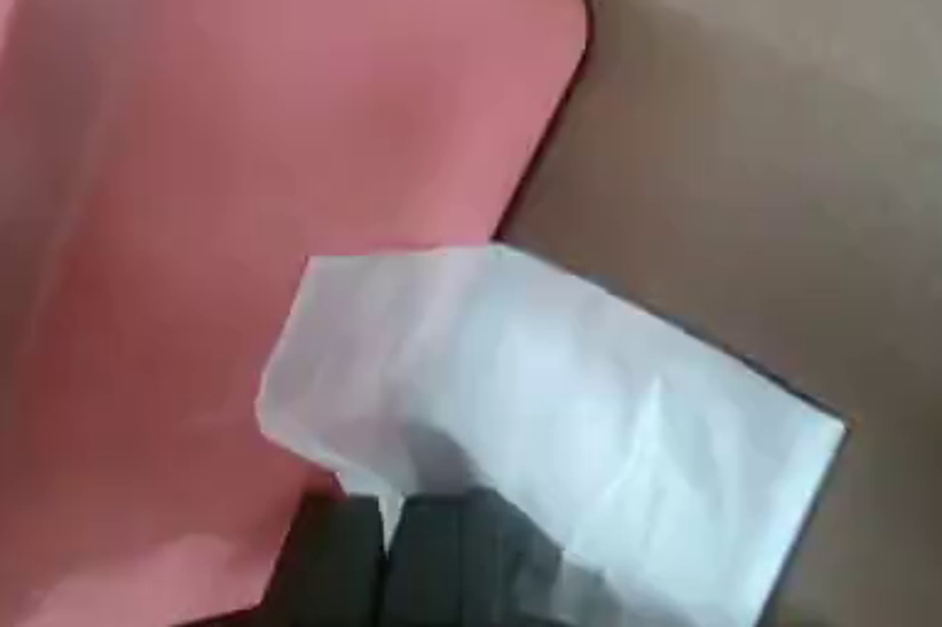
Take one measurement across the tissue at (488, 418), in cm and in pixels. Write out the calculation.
True span ≈ 8.3 cm
Opposite edges: (290, 312), (778, 572)
Apparent span = √((778 - 290)² + (572 - 312)²) = 553 px
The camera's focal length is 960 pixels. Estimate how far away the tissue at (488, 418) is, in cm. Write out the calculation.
Distance = focal length · true span / apparent span = 960 · 8.3 / 553 = 14.4 cm
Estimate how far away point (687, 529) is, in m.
0.15
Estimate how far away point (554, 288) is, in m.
0.17
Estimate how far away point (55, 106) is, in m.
0.10
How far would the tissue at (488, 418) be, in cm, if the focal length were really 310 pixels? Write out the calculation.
Distance = focal length · true span / apparent span = 310 · 8.3 / 553 = 4.7 cm
